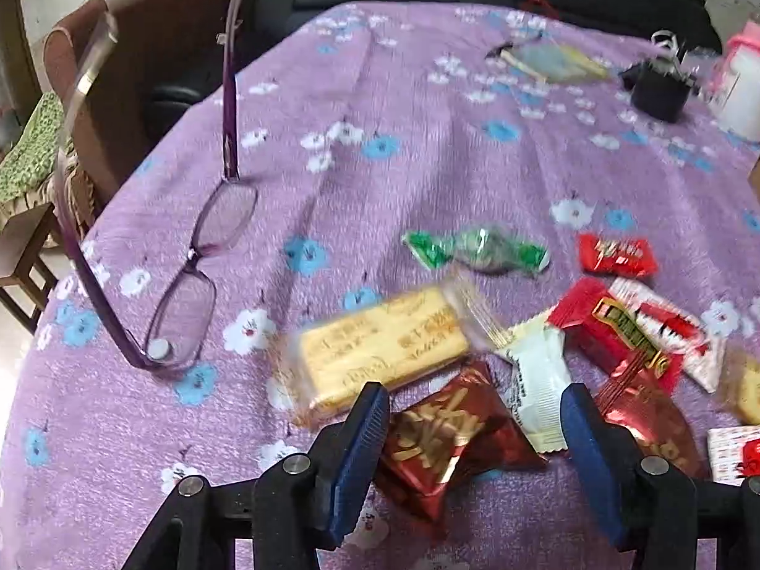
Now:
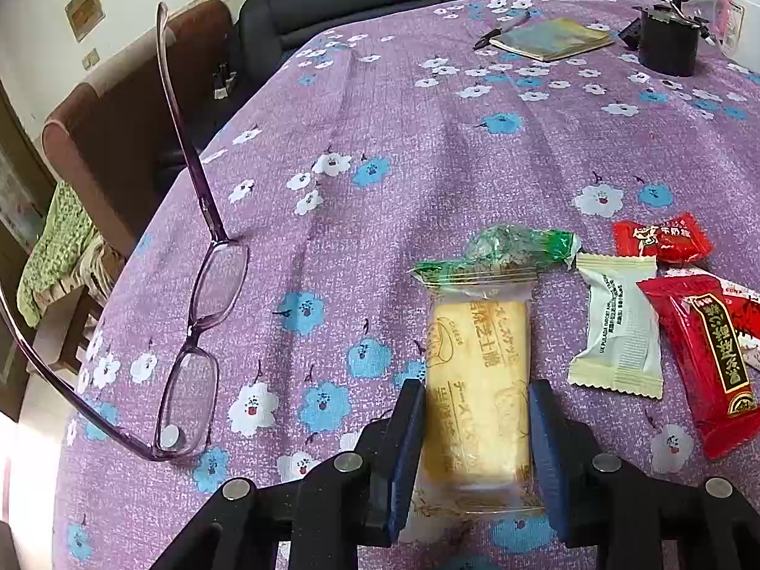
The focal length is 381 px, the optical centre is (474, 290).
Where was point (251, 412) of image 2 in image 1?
[249, 333]
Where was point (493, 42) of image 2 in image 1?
[503, 54]
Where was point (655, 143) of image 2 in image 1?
[628, 176]
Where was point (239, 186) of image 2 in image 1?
[253, 133]
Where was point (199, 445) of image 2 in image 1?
[187, 360]
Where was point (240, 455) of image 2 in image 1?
[232, 372]
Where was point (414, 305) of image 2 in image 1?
[407, 266]
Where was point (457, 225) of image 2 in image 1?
[451, 208]
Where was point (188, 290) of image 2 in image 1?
[192, 218]
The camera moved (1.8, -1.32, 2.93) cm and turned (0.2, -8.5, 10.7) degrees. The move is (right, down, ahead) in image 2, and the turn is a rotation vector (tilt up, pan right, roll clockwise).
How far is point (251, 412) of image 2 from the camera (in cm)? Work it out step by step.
Same point in image 1: (249, 333)
Lens distortion: too large to triangulate
Depth ≈ 13.0 cm
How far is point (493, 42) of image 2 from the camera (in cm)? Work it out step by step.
Same point in image 1: (503, 54)
Lens distortion: too large to triangulate
Depth ≈ 32.5 cm
